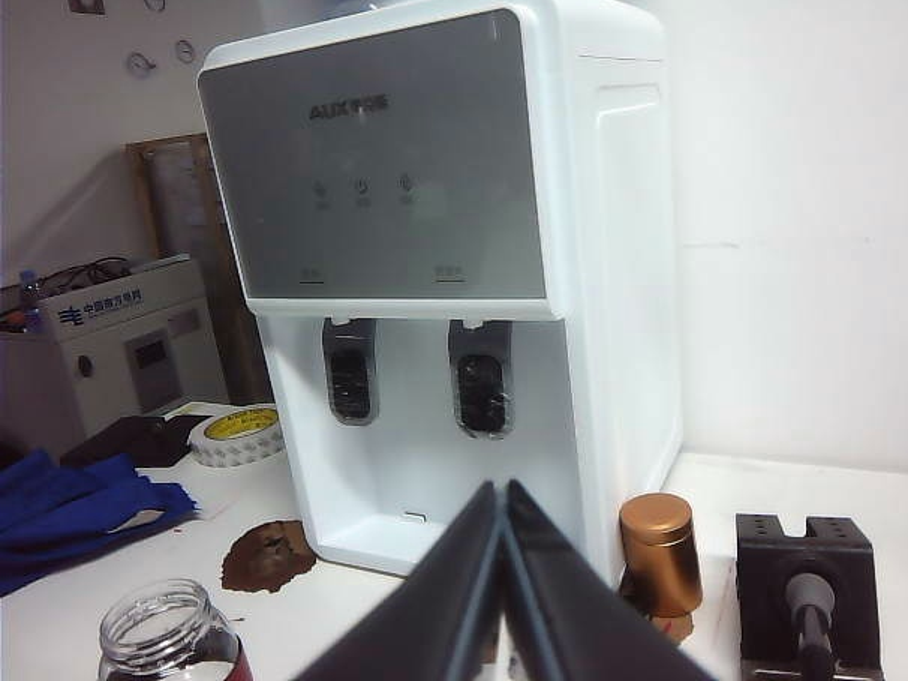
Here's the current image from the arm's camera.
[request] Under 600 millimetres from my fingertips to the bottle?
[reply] yep
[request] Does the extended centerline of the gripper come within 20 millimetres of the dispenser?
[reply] nope
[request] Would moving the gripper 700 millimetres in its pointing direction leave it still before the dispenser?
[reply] nope
